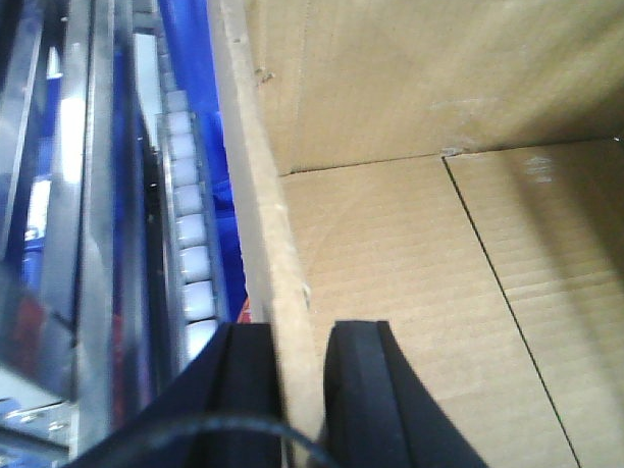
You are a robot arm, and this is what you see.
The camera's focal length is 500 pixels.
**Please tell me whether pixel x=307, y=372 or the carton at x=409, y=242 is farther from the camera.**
The carton at x=409, y=242.

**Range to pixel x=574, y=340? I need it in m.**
~0.320 m.

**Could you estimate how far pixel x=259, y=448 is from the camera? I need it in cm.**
~7.5 cm.

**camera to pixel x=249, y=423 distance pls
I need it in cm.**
~8.0 cm.

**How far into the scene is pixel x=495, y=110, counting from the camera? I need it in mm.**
~334 mm.

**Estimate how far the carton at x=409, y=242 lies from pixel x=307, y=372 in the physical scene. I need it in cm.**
~25.9 cm.

